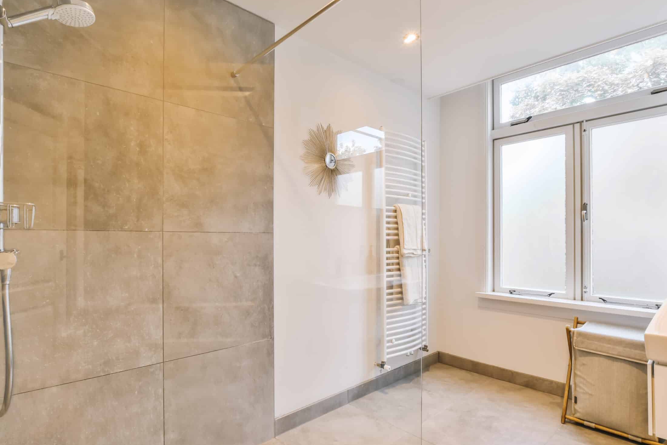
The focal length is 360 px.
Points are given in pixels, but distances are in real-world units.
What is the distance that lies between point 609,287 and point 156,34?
9.95ft

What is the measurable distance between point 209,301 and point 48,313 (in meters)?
0.62

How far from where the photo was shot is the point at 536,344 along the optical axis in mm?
2666

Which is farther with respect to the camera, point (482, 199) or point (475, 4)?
point (482, 199)

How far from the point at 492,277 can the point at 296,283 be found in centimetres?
183

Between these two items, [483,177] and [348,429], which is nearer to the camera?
[348,429]

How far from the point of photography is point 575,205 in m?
2.58

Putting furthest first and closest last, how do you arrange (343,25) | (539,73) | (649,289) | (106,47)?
(539,73)
(649,289)
(343,25)
(106,47)

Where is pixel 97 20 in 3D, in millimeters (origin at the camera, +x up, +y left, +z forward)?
(792, 929, 1420)

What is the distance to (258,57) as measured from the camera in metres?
1.81

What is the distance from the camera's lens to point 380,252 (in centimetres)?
174

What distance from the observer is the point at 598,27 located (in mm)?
2085

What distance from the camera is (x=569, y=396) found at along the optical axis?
2.36 meters

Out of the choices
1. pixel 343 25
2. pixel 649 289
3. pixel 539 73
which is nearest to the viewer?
pixel 343 25

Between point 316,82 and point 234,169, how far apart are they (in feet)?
2.16

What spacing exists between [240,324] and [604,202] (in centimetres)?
249

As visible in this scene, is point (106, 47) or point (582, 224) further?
point (582, 224)

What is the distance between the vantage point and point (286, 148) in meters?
1.94

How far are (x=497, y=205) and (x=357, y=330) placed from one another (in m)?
1.85

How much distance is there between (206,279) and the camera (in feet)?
5.64

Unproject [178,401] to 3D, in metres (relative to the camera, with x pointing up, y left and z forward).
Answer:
(-0.82, 0.71, 1.63)

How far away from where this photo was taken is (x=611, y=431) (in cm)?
203

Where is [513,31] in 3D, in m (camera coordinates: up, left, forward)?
(1.10, -1.04, 2.12)
